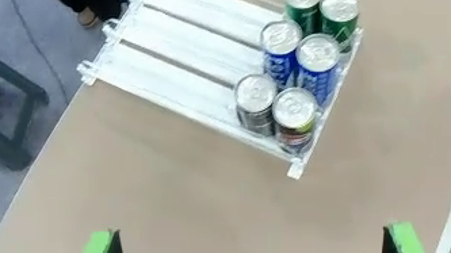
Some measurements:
1. Given a 1 in finger opening, is the blue beverage can located at [320, 49] too wide? (Y/N)
Y
2. In the image, should the green can located at [340, 11] move up or down to reach the blue beverage can located at [320, 49]?
down
3. what sideways direction should the blue beverage can located at [320, 49] move in to be centred in the image horizontally?
left
